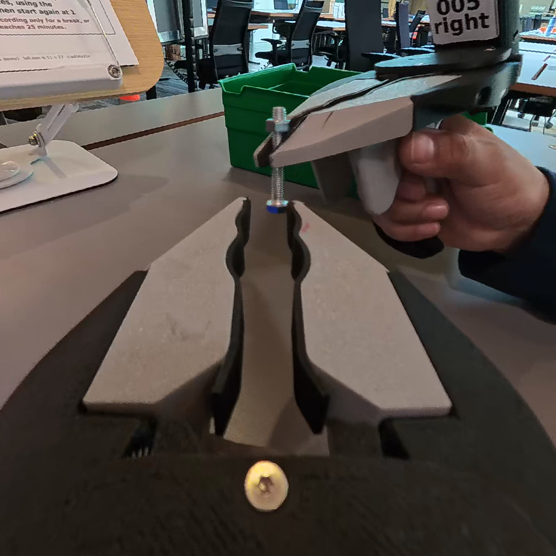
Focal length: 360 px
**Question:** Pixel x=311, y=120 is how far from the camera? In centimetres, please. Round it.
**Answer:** 14

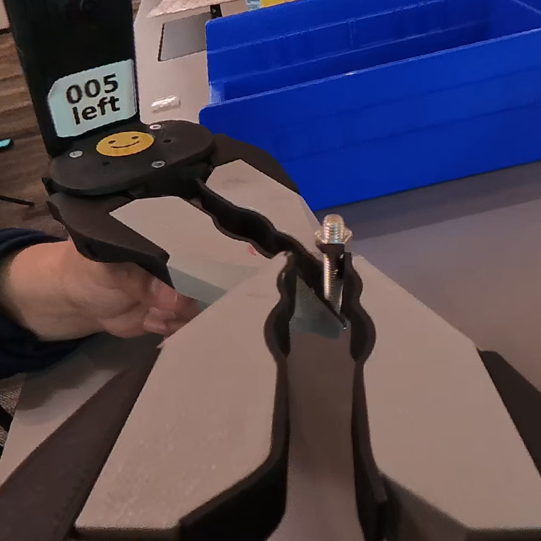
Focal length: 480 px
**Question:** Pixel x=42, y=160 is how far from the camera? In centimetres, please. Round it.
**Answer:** 271

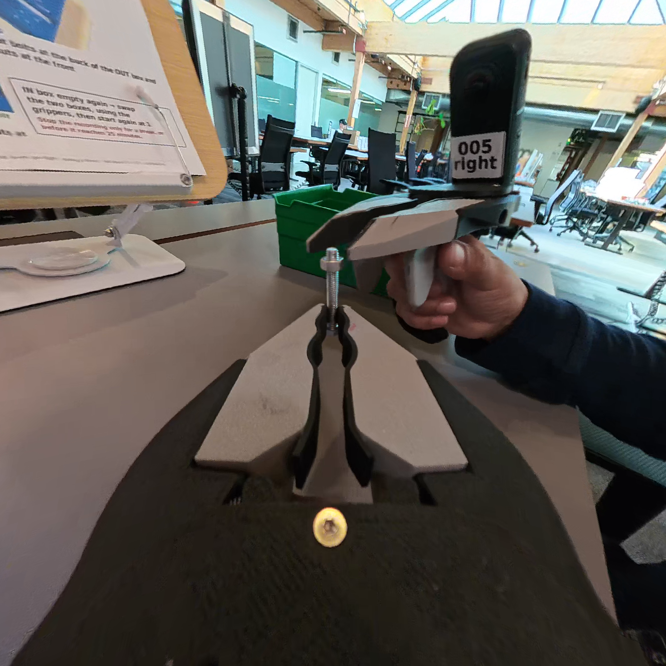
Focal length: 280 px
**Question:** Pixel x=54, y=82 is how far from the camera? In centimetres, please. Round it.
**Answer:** 23

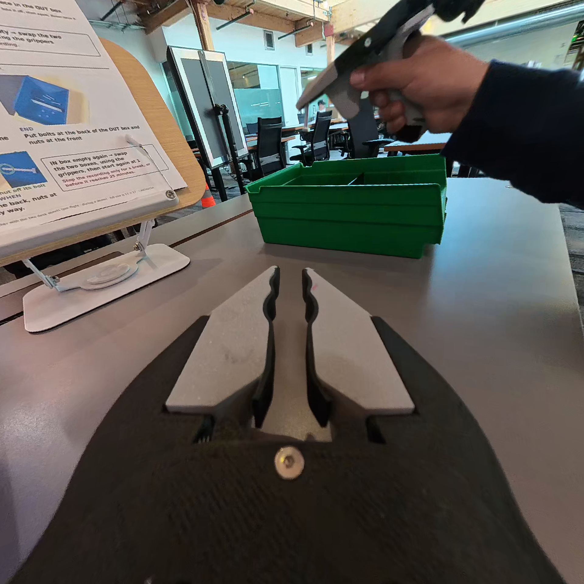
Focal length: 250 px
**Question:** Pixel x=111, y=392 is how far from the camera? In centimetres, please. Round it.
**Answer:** 22

